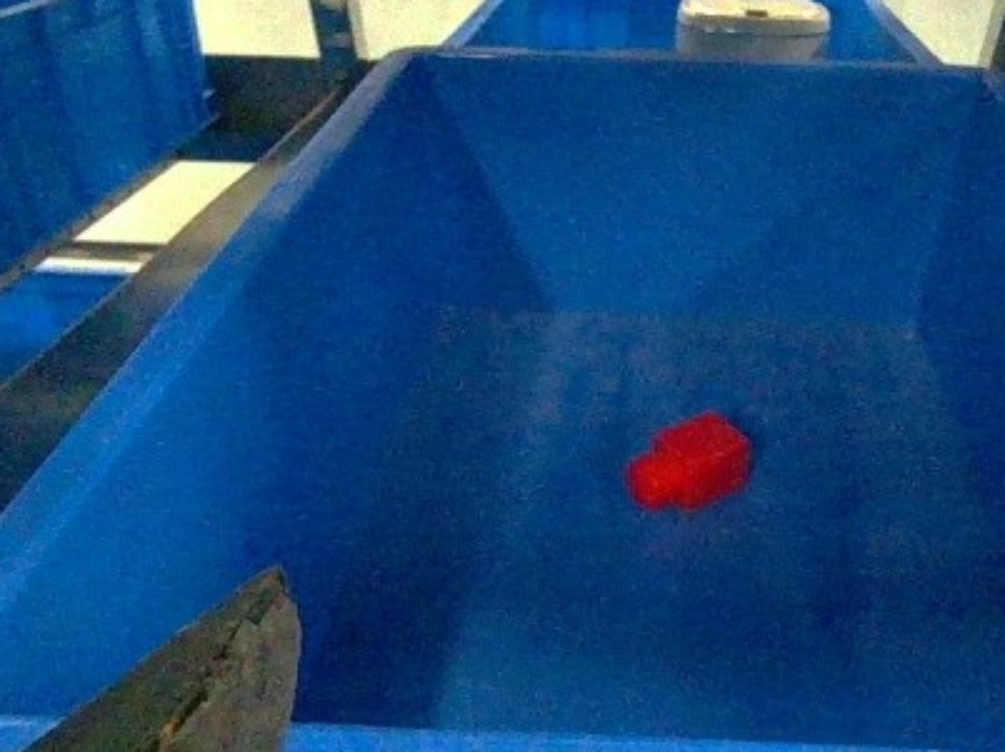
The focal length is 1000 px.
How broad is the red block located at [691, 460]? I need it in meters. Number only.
0.044

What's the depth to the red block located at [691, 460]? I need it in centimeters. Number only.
49.3

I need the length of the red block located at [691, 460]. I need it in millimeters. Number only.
67

